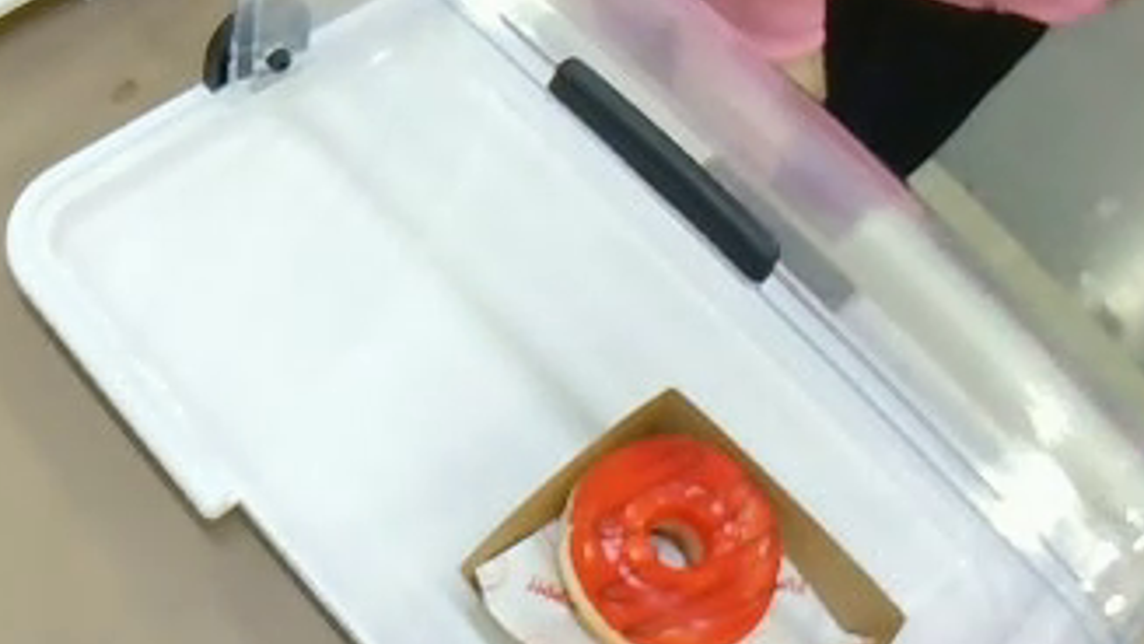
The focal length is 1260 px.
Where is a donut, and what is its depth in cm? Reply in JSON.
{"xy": [666, 544], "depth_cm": 50.5}
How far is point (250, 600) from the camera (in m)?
0.50
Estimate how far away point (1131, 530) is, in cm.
36.4
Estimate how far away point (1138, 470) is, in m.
0.37
